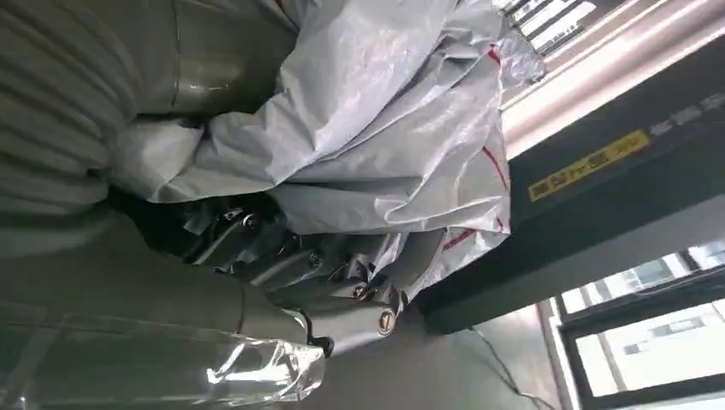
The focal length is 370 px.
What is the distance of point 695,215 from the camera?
0.750 feet

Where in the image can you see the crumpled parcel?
(385,128)

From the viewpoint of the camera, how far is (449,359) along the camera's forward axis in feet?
1.073
